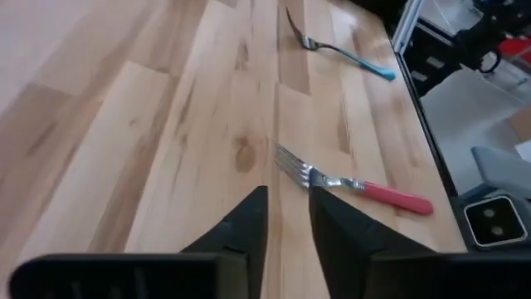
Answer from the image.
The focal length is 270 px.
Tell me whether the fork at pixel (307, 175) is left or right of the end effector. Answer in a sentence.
Relative to the end effector, the fork at pixel (307, 175) falls on the right.
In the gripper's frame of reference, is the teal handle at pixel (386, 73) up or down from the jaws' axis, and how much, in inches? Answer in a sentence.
The up/down offset of the teal handle at pixel (386, 73) from the tool axis, in the tool frame, is 1.1 in up.
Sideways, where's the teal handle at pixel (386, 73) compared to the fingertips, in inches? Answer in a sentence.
Compared with the fingertips, the teal handle at pixel (386, 73) sits off to the side by 6.5 in right.
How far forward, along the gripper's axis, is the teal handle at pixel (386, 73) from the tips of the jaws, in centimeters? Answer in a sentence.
The axial distance from the jaws to the teal handle at pixel (386, 73) is 31.7 cm.
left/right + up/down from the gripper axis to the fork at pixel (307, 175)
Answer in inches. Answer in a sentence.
Aligning the claw with the fork at pixel (307, 175) in the gripper's own frame takes 0.9 in right and 1.7 in down.
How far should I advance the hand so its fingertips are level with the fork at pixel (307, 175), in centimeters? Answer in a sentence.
The axial distance from the jaws to the fork at pixel (307, 175) is 11.6 cm.
